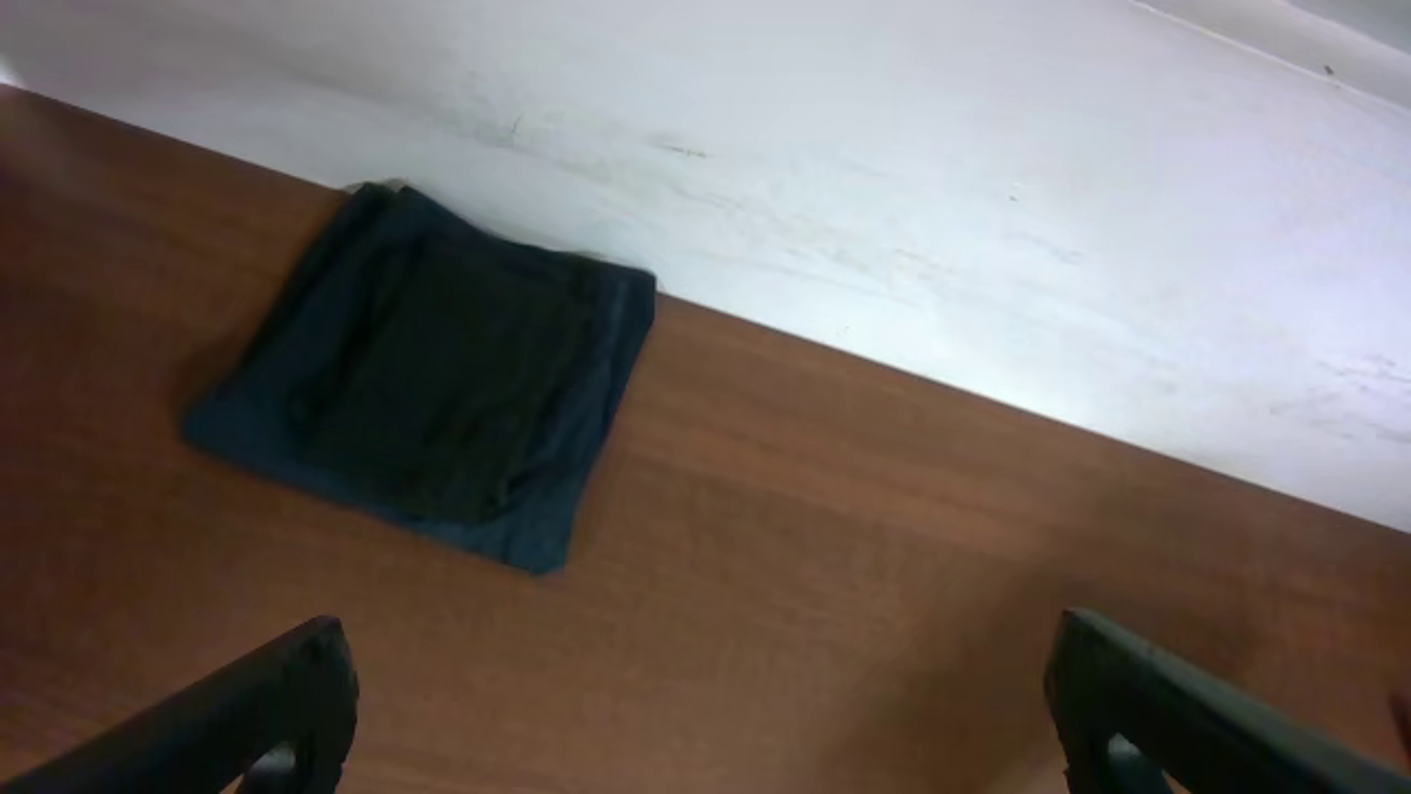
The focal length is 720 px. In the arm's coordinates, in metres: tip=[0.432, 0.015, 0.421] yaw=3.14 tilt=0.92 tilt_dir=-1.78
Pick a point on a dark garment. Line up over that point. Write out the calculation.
Dark garment: at (497, 387)
Going straight down, the gripper lands at: (539, 712)
Offset right in the picture ≈ -0.052 m
Offset up in the picture ≈ 0.209 m
Picture right, in the arm's axes = (cos(yaw), sin(yaw)) = (cos(3.14), sin(3.14)) = (-1.000, 0.002)
Picture up, in the arm's axes = (-sin(yaw), cos(yaw)) = (-0.002, -1.000)
Move = offset right × picture right + offset up × picture up = -0.052 × (-1.000, 0.002) + 0.209 × (-0.002, -1.000) = (0.052, -0.209) m
Goal = tip + move = (0.432, 0.015) + (0.052, -0.209) = (0.484, -0.194) m
Distance to move = √(0.052² + (-0.209)²) = 0.215 m
Lined up before moving (within 0.02 m)? 0.215 ≥ 0.02, so no
